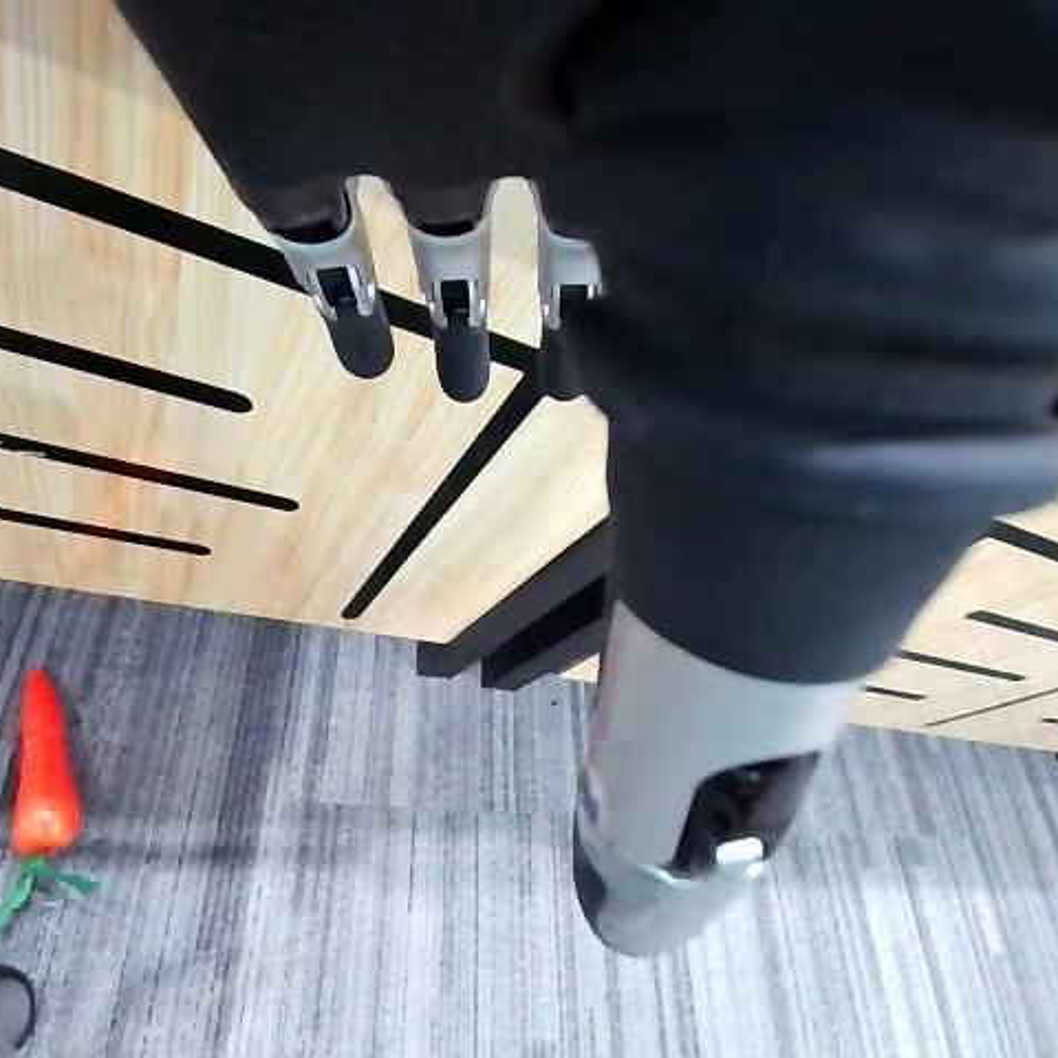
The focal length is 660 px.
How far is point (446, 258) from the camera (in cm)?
14.3
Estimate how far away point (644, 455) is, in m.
0.066
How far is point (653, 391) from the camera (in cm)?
6.1
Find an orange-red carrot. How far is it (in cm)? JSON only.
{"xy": [45, 803], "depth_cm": 52.6}
